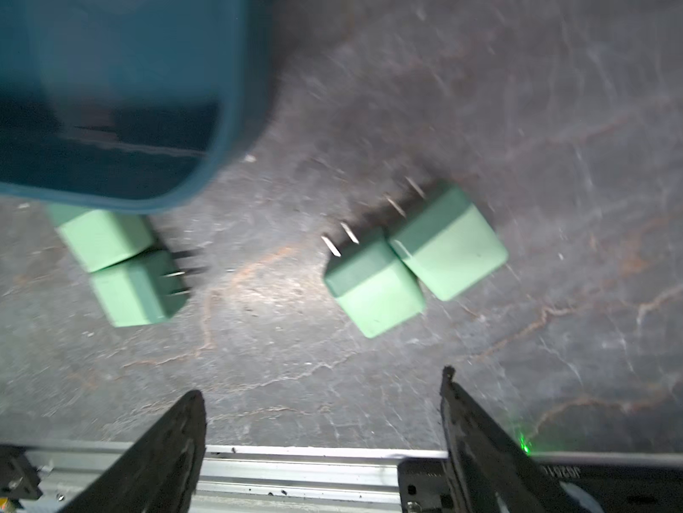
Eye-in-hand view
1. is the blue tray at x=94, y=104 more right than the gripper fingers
no
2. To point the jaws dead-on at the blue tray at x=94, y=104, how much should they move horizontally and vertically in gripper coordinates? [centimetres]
left: 14.2, up: 8.5
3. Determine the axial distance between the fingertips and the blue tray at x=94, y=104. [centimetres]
13.3
